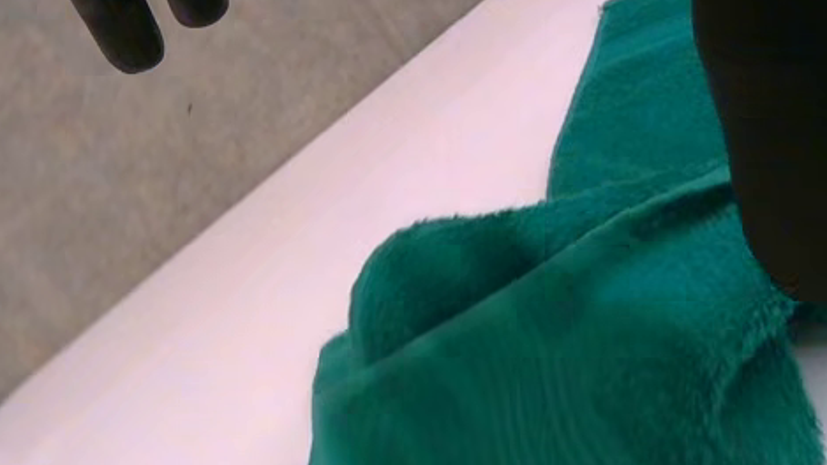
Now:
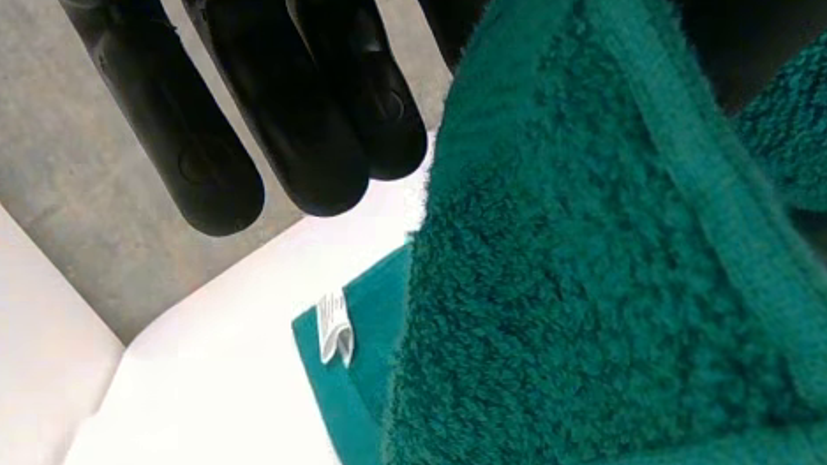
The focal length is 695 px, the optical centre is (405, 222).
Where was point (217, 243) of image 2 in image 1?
[58, 318]
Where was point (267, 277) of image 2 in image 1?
[107, 357]
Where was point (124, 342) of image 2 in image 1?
out of view
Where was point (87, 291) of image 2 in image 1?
out of view
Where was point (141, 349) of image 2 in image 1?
out of view
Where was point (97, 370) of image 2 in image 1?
out of view
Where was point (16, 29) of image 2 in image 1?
out of view
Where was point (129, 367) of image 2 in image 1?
out of view
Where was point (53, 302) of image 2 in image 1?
out of view
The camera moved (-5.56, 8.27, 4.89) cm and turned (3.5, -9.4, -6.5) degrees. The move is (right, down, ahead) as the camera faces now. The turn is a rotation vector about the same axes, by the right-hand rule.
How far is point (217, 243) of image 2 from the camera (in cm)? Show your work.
Same point in image 1: (58, 318)
Lens distortion: small
Corrected for the turn = (58, 318) rotated by (-3.5, 9.4, 6.5) degrees = (178, 322)
Shift in y = 322 − 243 = 79 px
Pixels from centre = 322 − 222 = 100 px
Depth = (focal length × move down − pixels from centre × move ahead) / shift = (695 × 8.27 − 100 × 4.89) / 79 = (5747.65 − 489) / 79 = 5258.65 / 79 = 66.6 cm
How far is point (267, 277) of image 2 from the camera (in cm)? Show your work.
Same point in image 1: (107, 357)
Lens distortion: small
Corrected for the turn = (107, 357) rotated by (-3.5, 9.4, 6.5) degrees = (217, 366)
Shift in y = 366 − 277 = 89 px
Pixels from centre = 366 − 222 = 144 px
Depth = (focal length × move down − pixels from centre × move ahead) / shift = (695 × 8.27 − 144 × 4.89) / 89 = (5747.65 − 704.16) / 89 = 5043.49 / 89 = 56.7 cm
